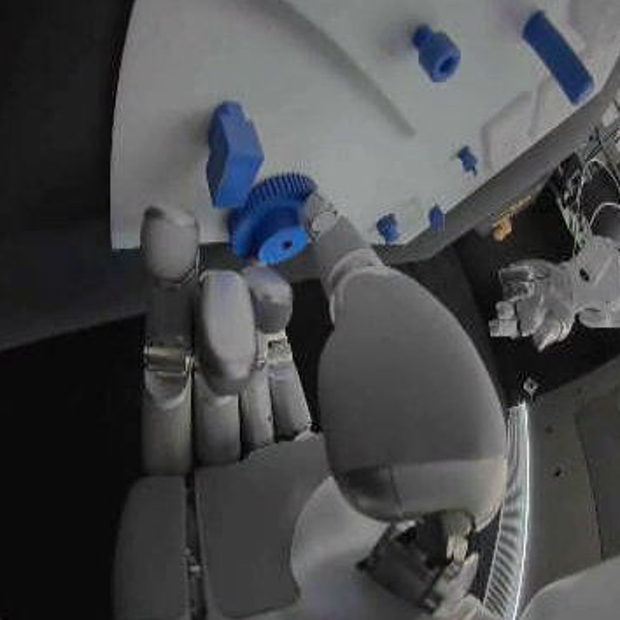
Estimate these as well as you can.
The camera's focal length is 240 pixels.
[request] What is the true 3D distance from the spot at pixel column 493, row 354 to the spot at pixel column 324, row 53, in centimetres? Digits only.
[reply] 304.8
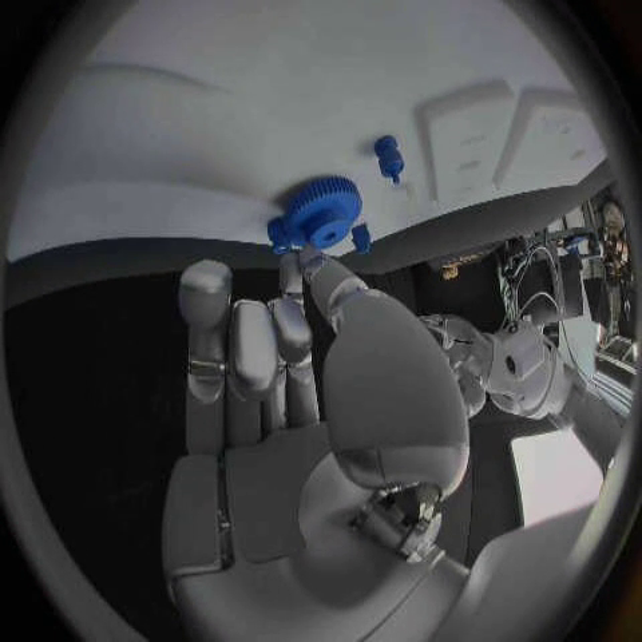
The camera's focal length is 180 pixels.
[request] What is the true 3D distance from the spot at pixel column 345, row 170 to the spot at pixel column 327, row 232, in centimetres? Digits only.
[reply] 3.7
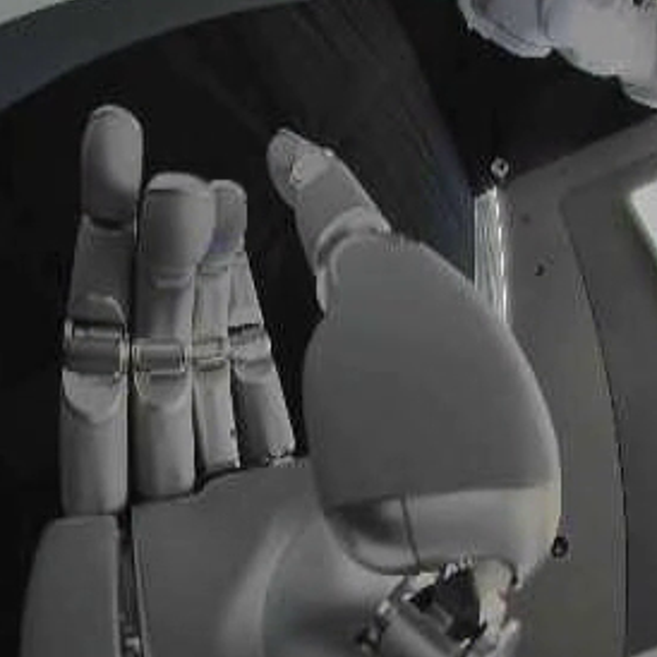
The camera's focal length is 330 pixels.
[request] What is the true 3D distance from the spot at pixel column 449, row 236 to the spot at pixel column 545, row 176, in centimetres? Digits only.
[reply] 111.4
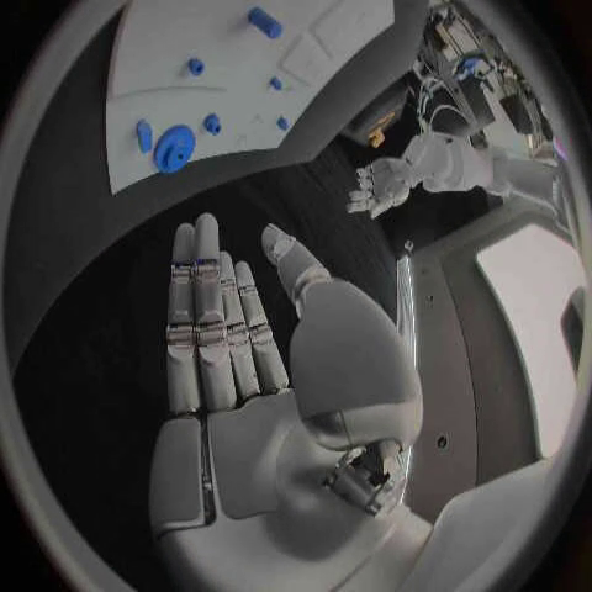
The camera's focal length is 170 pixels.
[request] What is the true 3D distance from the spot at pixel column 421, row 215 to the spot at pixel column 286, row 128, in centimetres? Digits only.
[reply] 288.7
